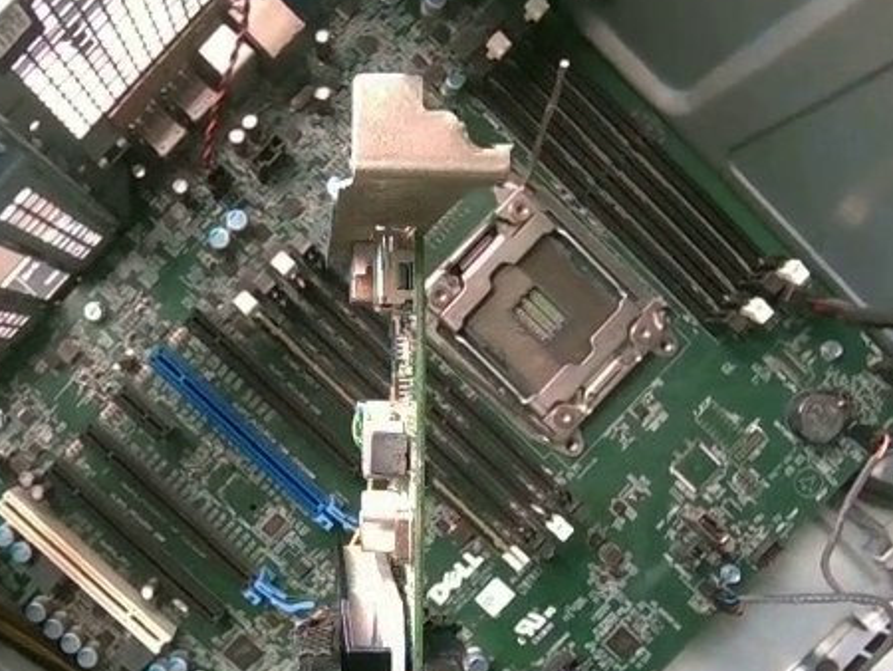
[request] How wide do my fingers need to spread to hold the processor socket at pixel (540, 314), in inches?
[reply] It's about 3.3 inches across.
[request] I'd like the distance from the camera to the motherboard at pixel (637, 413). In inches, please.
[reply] 12.5 inches.
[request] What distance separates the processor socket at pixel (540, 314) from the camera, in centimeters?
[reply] It's about 31.1 centimeters away.
